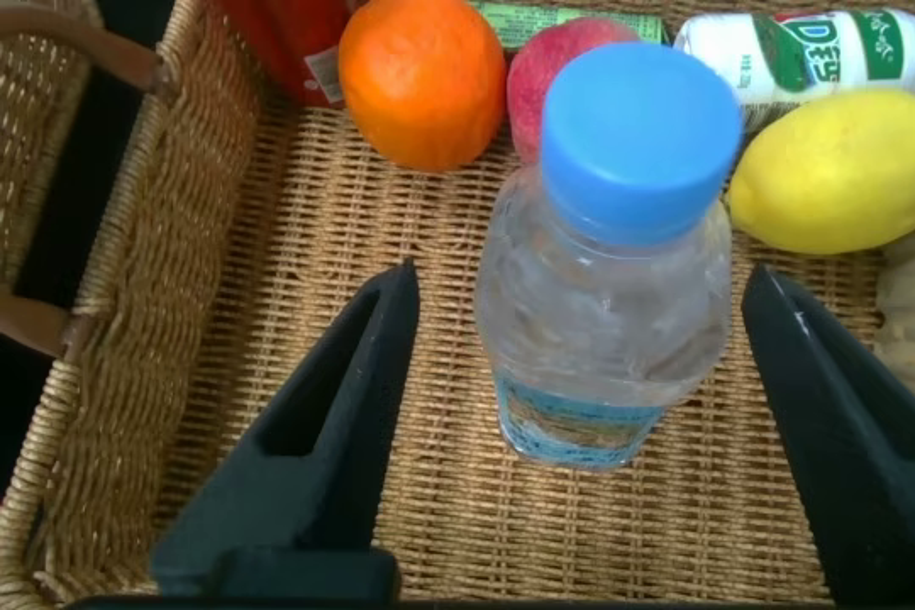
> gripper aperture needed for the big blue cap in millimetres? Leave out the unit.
30
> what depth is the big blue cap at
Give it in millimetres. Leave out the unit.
86
